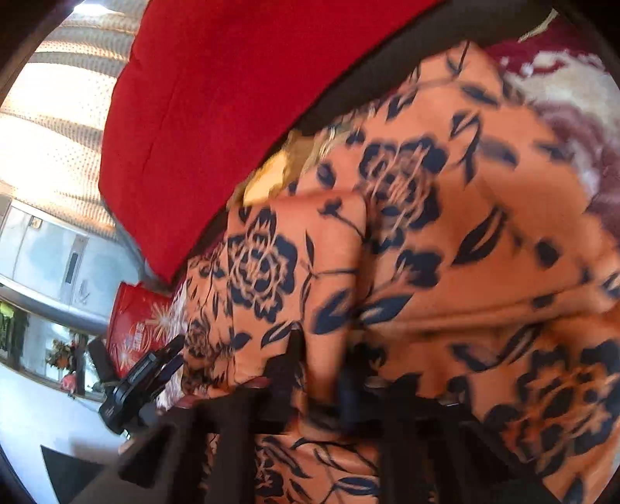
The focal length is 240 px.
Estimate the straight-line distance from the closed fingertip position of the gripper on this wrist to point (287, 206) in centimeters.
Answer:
8.0

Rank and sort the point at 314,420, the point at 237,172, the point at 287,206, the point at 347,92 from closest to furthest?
the point at 314,420
the point at 287,206
the point at 347,92
the point at 237,172

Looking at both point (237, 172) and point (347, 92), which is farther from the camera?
point (237, 172)

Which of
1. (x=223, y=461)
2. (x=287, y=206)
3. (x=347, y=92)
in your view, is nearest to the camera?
(x=223, y=461)

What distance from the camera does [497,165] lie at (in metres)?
0.079

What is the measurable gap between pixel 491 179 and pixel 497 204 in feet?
0.043

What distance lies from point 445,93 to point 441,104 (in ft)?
0.034

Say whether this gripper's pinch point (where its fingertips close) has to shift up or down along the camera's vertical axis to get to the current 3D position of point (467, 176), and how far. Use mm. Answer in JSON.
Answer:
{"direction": "up", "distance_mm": 82}

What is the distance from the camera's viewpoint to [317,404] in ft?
0.324

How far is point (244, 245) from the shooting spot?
17.7 cm

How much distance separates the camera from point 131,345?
54.1 centimetres

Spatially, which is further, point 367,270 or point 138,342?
point 138,342

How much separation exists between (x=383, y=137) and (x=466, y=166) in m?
0.066

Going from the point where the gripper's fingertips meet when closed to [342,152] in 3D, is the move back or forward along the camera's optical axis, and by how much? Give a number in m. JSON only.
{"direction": "forward", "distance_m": 0.036}

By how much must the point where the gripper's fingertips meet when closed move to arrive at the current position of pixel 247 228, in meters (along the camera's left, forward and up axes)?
(0.052, 0.049, 0.070)

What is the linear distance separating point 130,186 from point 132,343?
457 millimetres

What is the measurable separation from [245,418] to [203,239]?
1.652ft

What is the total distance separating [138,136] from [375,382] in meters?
0.610

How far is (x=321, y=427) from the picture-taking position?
9.3cm

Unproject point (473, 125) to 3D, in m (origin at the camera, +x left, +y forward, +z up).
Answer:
(-0.086, 0.089, 0.079)

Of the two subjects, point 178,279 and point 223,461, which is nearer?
point 223,461

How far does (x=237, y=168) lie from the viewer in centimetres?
33.9

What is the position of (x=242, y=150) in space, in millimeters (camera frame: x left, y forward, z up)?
(106, 315, 182)

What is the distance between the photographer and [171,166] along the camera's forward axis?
39.1 centimetres

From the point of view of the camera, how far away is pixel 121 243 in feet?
3.405

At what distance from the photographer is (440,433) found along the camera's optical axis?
5.1cm

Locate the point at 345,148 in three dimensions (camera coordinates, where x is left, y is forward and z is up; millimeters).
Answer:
(-24, 164, 94)
